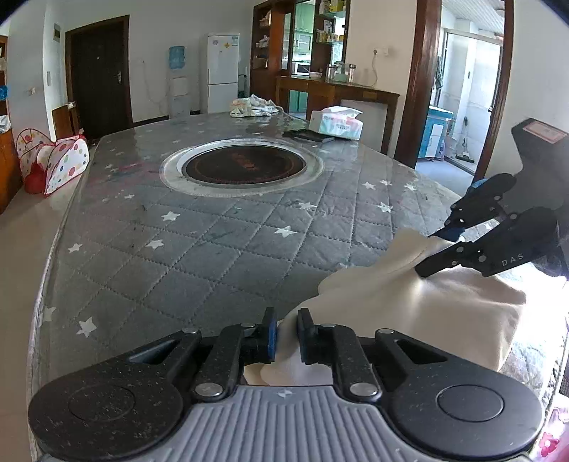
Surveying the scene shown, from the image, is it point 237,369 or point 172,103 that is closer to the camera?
point 237,369

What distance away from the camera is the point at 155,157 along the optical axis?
19.77 inches

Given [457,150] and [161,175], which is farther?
[457,150]

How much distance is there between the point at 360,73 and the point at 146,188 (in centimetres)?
252.4

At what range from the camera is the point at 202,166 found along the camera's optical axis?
18.18 inches

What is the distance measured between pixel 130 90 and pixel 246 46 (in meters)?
1.995

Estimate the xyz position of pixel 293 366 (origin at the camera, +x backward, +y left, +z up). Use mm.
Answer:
(-153, -4, -73)

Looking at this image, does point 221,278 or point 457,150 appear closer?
point 221,278

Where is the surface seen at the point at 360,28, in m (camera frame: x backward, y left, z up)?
(-1.808, -0.717, 2.145)

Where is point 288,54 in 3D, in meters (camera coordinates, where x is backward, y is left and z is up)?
(-3.337, -0.028, 3.067)

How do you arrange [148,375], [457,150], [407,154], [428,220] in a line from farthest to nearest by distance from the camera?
[457,150] → [407,154] → [428,220] → [148,375]

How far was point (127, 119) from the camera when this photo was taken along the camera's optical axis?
10.656 feet

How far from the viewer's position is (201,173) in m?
0.435

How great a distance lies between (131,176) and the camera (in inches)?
16.62

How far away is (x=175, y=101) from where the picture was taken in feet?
11.083

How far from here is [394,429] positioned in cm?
4.5

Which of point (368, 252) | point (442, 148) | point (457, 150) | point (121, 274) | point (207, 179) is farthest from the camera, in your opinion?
point (457, 150)

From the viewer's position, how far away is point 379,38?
1712 millimetres

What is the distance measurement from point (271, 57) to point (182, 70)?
1.417 metres

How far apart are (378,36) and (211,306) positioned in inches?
104.39

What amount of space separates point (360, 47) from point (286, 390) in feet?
9.271

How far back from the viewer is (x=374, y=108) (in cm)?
213.8

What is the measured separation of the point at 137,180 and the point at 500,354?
0.556m
